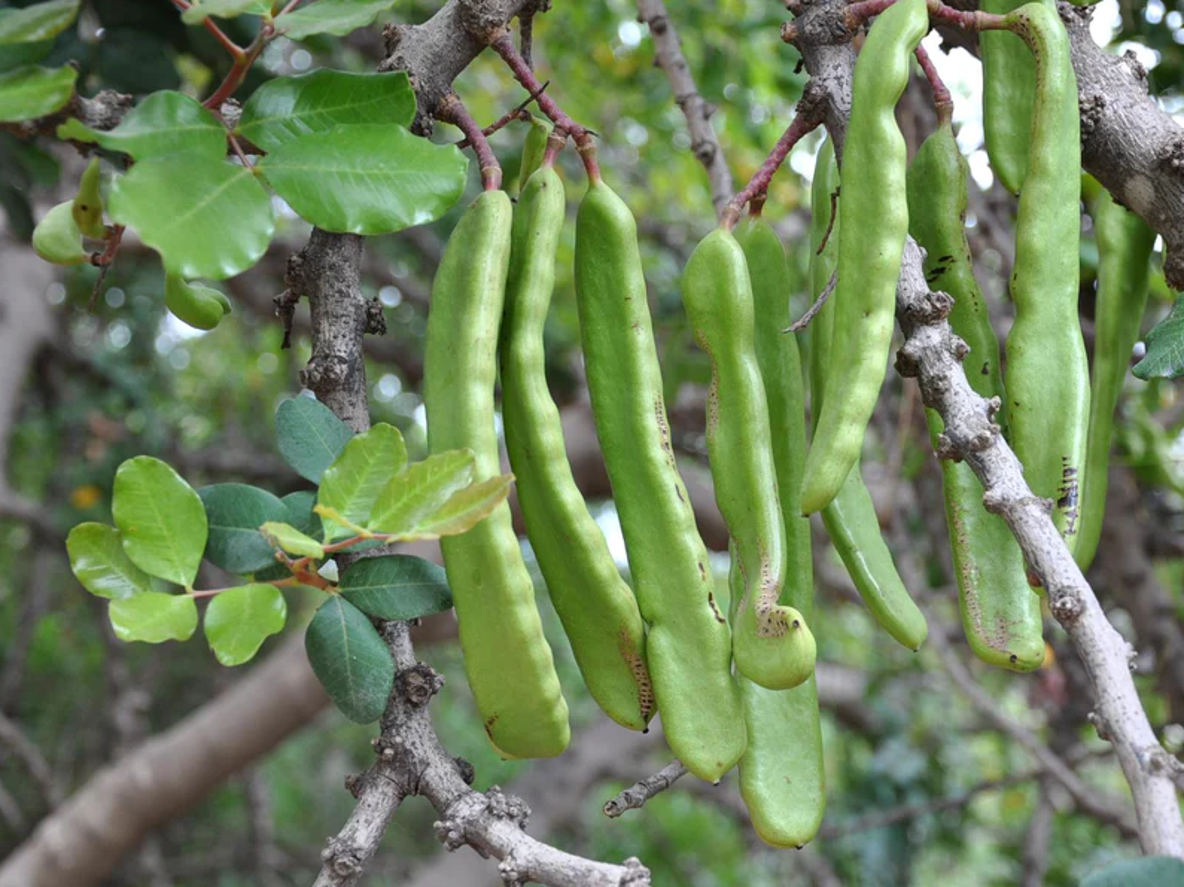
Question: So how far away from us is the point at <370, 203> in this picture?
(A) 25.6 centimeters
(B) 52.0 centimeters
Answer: B

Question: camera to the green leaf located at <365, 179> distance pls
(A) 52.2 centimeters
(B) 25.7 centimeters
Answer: A

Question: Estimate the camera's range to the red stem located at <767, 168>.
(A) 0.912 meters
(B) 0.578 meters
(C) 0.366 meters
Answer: B

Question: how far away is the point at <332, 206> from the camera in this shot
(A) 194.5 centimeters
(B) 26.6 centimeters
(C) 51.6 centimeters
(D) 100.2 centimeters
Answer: C

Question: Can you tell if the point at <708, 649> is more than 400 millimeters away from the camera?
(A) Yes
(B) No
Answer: A

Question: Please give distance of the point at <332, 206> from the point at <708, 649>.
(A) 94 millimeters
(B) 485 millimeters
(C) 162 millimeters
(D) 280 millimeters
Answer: C

